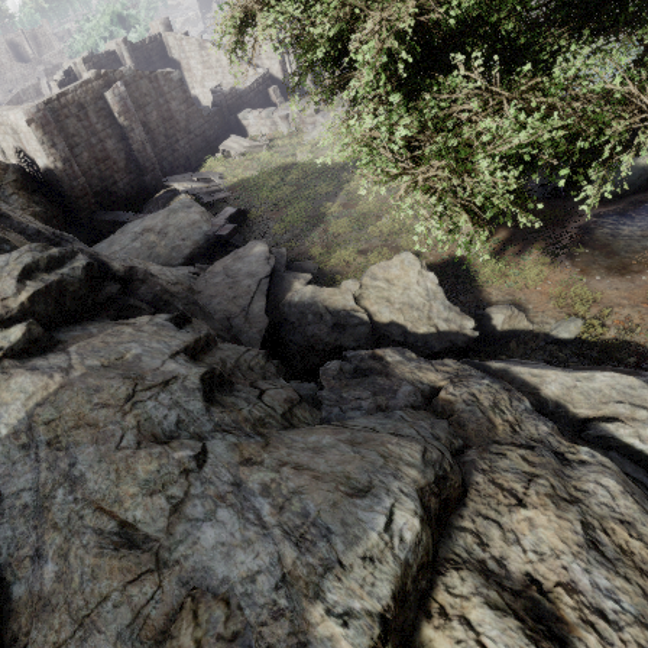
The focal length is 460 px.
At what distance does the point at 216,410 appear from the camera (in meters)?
5.78

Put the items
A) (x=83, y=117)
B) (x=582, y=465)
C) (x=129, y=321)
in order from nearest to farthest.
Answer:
(x=582, y=465)
(x=129, y=321)
(x=83, y=117)

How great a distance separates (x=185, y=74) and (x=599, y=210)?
36.2 metres

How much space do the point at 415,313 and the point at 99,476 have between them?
8.46 m

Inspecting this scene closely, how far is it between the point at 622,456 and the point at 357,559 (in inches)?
200

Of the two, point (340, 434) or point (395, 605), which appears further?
point (340, 434)

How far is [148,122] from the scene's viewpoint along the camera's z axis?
90.7ft

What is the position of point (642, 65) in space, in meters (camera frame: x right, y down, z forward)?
(7.56, -6.19, 11.67)

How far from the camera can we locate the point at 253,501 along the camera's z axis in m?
4.37

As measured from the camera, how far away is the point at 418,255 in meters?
16.4

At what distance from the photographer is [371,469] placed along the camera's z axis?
183 inches

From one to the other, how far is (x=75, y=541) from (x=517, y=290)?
495 inches

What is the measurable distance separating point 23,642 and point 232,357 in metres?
4.49

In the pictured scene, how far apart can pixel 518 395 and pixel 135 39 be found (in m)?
87.5

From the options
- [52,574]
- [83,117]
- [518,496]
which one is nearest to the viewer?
[52,574]

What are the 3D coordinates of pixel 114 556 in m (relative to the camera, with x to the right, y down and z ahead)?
(-1.85, 2.04, 3.97)

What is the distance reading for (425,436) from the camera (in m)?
5.68

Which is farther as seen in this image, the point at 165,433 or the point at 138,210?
the point at 138,210

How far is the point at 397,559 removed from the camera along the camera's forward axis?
3.90 meters

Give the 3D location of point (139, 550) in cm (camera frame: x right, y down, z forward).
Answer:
(-164, 200, 400)

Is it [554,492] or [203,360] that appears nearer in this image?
[554,492]

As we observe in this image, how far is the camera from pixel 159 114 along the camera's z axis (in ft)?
92.8

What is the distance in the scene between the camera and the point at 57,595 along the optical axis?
3841 millimetres
